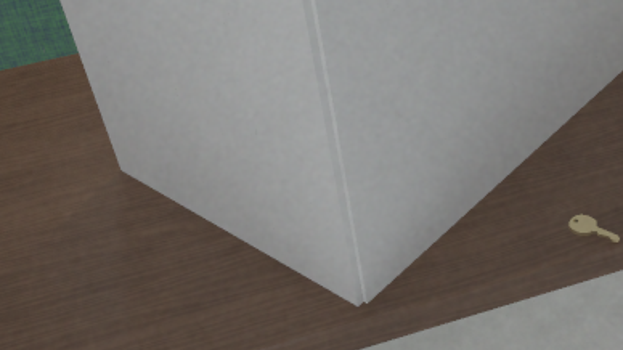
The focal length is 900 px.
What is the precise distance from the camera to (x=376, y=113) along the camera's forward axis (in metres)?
0.586

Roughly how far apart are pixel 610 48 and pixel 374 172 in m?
0.329

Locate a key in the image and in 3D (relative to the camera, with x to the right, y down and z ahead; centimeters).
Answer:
(590, 227), at (21.5, 4.1, 67.5)

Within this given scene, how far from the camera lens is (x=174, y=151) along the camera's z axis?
738mm

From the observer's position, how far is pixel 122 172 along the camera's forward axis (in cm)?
83.7

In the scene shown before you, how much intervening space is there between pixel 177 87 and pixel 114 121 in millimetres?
136

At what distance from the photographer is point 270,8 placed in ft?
1.751

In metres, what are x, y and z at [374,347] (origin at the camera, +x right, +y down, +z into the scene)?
(0.111, 0.299, 1.566)

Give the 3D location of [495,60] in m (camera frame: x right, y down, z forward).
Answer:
(0.139, -0.087, 0.668)

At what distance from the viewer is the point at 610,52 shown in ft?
2.655

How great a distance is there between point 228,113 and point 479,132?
19.4 centimetres

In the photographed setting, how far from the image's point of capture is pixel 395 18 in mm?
566

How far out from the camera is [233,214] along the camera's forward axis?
722 millimetres

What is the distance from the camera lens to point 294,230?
663 millimetres
